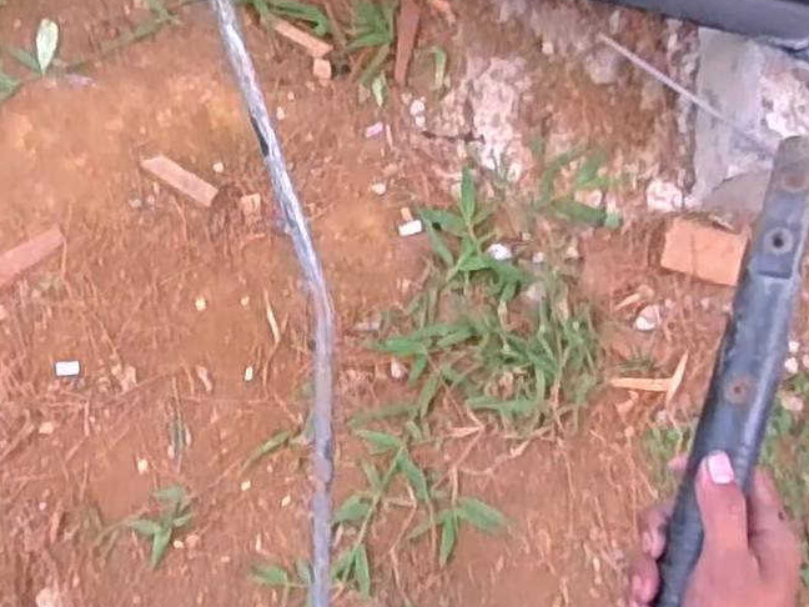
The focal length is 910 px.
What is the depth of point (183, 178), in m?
0.807
